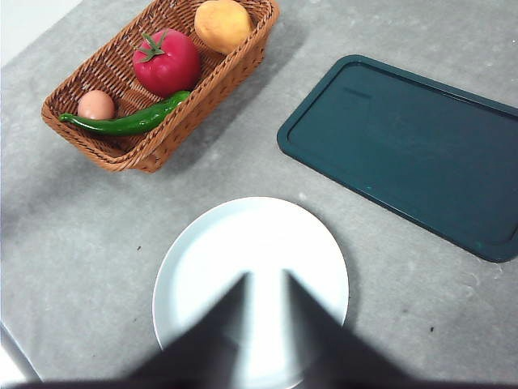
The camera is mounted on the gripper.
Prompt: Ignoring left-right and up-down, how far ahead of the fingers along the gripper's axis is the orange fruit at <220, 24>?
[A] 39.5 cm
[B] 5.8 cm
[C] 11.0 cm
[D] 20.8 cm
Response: [A] 39.5 cm

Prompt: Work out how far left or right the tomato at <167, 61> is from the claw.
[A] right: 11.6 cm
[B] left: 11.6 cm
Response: [B] left: 11.6 cm

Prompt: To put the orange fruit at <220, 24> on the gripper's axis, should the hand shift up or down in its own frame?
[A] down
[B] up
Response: [B] up

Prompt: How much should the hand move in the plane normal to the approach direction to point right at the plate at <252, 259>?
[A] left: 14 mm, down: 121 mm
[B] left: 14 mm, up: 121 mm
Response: [A] left: 14 mm, down: 121 mm

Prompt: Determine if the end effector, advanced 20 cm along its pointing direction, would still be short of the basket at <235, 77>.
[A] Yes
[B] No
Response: [A] Yes

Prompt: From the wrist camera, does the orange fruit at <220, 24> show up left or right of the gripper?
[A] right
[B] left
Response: [B] left

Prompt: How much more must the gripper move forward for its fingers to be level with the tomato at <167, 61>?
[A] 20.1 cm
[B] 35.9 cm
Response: [B] 35.9 cm

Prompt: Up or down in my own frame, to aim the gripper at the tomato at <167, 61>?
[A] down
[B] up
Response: [B] up

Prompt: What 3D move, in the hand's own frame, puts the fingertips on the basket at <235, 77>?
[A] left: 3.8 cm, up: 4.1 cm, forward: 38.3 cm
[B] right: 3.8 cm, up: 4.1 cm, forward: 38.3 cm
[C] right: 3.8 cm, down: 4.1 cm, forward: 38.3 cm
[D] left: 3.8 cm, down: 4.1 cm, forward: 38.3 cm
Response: [A] left: 3.8 cm, up: 4.1 cm, forward: 38.3 cm

